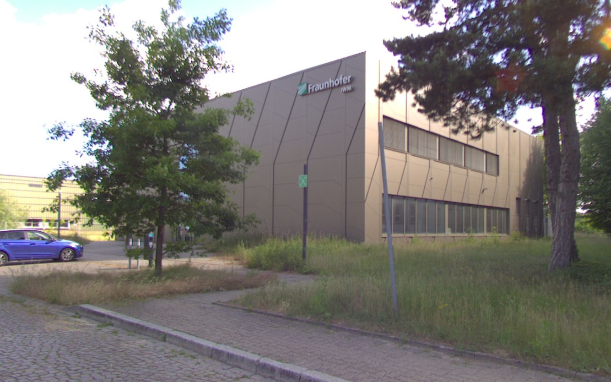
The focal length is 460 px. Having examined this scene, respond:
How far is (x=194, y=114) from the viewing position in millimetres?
11705

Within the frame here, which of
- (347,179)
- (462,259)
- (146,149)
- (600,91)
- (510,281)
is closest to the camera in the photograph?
(600,91)

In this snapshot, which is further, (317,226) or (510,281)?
(317,226)

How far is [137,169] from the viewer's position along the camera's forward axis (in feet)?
35.8

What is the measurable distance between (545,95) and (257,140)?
2138cm

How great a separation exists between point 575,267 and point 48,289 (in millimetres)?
12207

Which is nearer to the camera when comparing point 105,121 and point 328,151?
point 105,121

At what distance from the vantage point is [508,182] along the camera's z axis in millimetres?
37362

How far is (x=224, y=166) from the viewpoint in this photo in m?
11.4

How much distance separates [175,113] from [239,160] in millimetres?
3633

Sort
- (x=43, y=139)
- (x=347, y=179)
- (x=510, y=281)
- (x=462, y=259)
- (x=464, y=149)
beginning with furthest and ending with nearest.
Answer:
(x=464, y=149)
(x=347, y=179)
(x=462, y=259)
(x=43, y=139)
(x=510, y=281)

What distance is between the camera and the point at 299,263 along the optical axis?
1557 centimetres

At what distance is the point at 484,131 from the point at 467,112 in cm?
58

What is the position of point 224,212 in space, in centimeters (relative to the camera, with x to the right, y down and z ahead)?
(-216, 57, 1228)

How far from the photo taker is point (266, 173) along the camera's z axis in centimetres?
2751

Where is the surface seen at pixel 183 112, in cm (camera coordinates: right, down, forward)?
(-313, -193, 1188)

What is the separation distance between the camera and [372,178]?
2292 centimetres

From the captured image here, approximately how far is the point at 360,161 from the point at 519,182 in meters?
22.9

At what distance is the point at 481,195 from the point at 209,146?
86.0 feet

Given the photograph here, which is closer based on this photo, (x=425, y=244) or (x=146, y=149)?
(x=146, y=149)

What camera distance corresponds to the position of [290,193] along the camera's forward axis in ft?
85.8

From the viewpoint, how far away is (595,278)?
9800 mm

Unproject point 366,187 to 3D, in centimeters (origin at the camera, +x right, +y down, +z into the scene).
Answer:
(302, -16, 2261)
